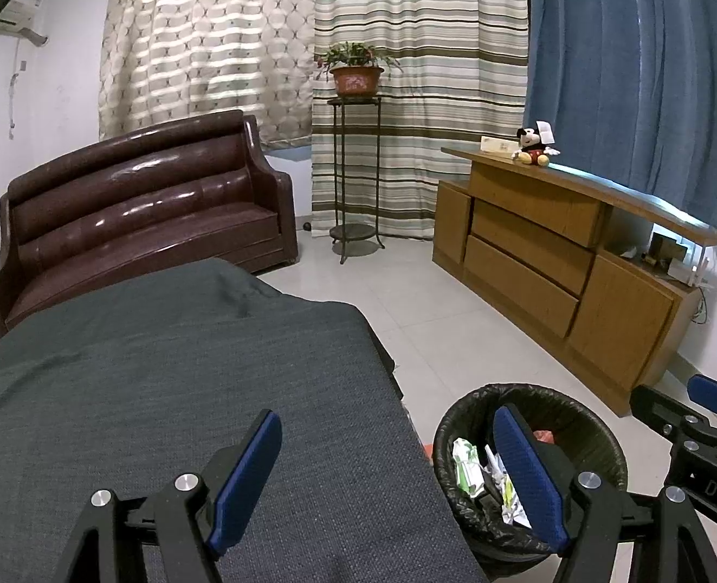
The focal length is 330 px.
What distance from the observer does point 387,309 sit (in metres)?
1.432

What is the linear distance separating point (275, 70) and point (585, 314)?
2.150m

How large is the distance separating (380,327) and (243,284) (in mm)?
908

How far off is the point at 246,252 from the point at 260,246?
0.078 m

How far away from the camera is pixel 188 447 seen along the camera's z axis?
0.203m

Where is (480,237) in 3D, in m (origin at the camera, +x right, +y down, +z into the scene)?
(0.547, -0.255, 1.430)

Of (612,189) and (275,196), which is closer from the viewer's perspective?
(612,189)

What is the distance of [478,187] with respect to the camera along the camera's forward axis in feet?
4.332

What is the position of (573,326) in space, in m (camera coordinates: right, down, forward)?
(0.770, 0.108, 1.014)

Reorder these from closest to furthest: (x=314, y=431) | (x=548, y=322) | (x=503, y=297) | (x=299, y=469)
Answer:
1. (x=299, y=469)
2. (x=314, y=431)
3. (x=548, y=322)
4. (x=503, y=297)

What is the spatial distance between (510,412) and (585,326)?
3.739 feet

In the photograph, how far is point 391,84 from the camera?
172.2cm

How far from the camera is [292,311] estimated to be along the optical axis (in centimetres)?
36.1

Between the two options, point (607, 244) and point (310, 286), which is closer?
point (607, 244)

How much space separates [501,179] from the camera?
46.45 inches

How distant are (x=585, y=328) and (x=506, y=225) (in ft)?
1.731

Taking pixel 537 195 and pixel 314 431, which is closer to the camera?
pixel 314 431

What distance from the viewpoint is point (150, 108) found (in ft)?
5.084

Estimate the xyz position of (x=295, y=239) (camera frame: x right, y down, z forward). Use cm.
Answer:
(-34.9, -28.8, 179.8)

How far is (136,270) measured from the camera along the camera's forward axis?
1306mm

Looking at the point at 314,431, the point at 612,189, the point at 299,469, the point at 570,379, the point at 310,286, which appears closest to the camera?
the point at 299,469

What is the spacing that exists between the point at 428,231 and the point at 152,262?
5.323 ft

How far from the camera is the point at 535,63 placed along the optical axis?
3.994 ft
